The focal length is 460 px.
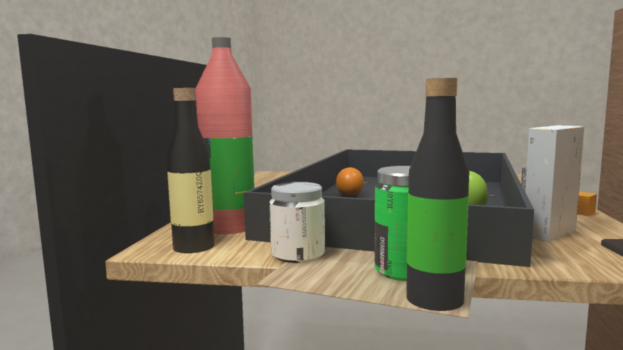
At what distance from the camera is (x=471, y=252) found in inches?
23.90

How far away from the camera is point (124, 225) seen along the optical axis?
80.2 cm

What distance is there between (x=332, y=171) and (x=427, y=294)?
0.670 m

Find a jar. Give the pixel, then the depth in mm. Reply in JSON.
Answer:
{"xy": [297, 222], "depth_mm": 595}

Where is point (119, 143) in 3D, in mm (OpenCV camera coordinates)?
(-324, -54, 786)

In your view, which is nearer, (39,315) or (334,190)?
(334,190)

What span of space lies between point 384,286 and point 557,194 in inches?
13.07

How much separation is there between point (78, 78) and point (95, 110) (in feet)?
0.190

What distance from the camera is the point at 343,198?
653 millimetres

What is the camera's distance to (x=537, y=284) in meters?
0.551

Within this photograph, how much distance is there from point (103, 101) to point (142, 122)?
0.123 meters

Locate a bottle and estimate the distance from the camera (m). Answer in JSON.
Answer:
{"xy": [227, 135], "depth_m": 0.723}

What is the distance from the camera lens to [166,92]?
952 mm

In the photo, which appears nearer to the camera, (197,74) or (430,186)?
(430,186)

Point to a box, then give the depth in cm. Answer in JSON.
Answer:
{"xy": [554, 179], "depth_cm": 67.0}

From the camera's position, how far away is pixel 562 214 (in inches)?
27.54

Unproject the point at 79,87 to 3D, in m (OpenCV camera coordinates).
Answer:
(-0.340, -0.128, 0.681)

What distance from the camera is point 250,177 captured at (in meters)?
0.761

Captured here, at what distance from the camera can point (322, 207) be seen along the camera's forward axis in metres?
0.616

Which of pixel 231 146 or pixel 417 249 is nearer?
pixel 417 249
